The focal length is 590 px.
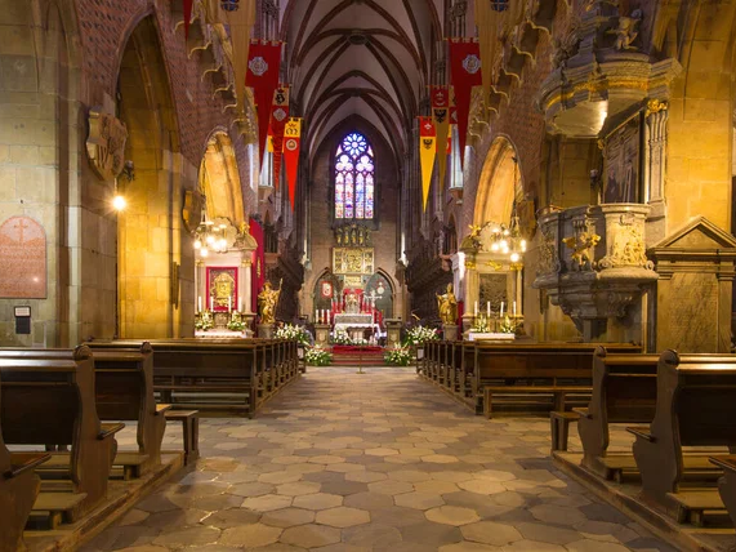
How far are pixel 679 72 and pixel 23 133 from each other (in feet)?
26.3

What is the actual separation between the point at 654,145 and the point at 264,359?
20.1ft

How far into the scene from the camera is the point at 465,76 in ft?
49.6

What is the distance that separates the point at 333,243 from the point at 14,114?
101ft

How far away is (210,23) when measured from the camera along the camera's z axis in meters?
13.1

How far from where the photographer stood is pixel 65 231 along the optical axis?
7.09m

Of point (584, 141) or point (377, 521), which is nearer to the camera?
point (377, 521)

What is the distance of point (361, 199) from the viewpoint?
38.4 meters

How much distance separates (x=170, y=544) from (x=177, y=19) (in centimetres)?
1043

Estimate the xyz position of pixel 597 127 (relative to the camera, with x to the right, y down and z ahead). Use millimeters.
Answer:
(3325, -2157, 8605)

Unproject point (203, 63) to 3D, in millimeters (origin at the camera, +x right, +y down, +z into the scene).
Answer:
(-3664, -4707, 13152)

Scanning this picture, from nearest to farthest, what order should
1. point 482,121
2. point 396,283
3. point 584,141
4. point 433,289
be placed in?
point 584,141 → point 482,121 → point 433,289 → point 396,283

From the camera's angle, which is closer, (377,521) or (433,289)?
(377,521)

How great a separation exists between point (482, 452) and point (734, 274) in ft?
14.3

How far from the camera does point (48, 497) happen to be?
3.30 m

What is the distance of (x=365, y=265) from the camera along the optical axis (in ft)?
121

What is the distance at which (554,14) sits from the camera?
11.1 meters

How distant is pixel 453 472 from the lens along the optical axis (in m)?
4.78

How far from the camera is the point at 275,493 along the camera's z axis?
4201 mm

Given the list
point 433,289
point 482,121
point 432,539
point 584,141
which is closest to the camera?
point 432,539

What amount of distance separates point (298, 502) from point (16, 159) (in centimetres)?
547

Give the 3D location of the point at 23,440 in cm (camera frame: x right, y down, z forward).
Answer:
(-193, 92, 332)

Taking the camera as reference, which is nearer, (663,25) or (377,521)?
(377,521)
